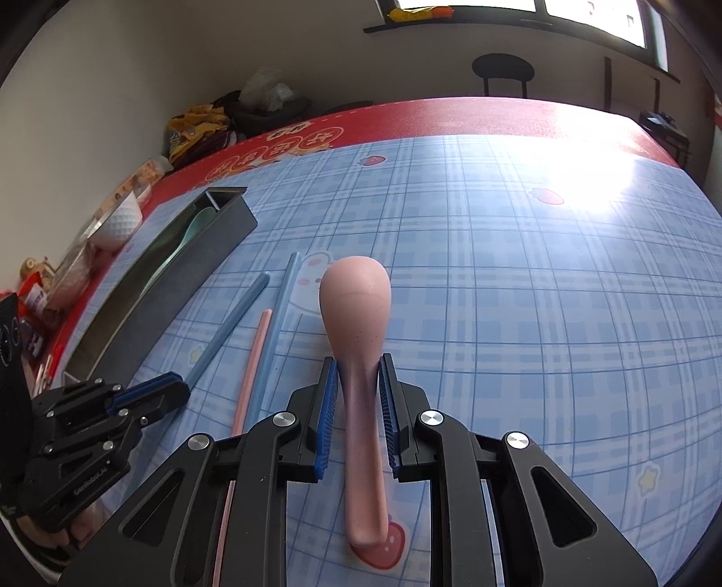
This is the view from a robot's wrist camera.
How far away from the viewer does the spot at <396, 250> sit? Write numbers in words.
Eighteen centimetres
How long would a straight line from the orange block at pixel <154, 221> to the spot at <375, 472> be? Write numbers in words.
Not in this picture
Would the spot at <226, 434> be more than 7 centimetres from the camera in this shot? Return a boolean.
True
